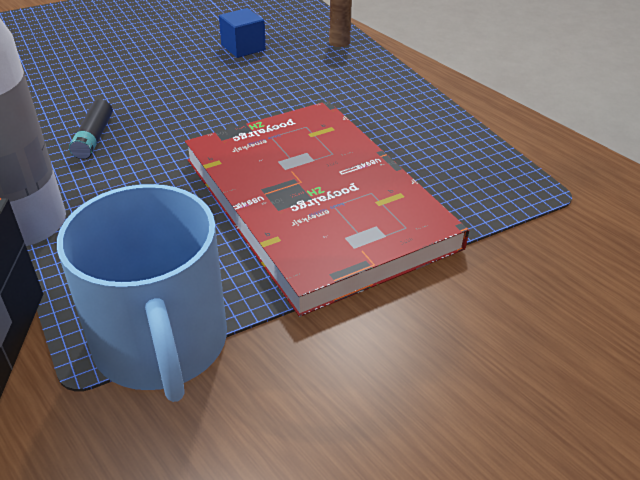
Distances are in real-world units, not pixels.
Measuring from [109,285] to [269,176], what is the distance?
20.3cm

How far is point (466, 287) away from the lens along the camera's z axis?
0.462 metres

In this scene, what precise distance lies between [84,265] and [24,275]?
0.049 metres

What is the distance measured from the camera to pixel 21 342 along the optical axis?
0.414m

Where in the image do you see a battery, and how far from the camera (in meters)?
[91, 129], 0.564 meters

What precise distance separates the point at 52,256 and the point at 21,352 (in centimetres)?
8.2

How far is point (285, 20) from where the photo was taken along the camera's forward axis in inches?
30.07

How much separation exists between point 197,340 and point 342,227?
138 mm

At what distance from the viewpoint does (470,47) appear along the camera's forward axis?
8.787 ft

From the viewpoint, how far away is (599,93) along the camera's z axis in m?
2.426

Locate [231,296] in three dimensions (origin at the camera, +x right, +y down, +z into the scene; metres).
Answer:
(-0.058, 0.037, 0.449)

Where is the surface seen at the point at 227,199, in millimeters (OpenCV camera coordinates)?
(-67, -29, 495)

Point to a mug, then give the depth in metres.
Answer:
(140, 251), 0.427 metres

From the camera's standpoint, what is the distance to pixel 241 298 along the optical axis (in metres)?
0.448

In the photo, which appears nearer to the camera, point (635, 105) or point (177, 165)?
point (177, 165)

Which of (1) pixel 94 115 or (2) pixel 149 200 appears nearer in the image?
(2) pixel 149 200

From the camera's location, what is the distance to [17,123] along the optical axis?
0.431m

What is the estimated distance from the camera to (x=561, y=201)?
0.529m

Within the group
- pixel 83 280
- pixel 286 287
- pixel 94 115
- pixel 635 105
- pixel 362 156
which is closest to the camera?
pixel 83 280
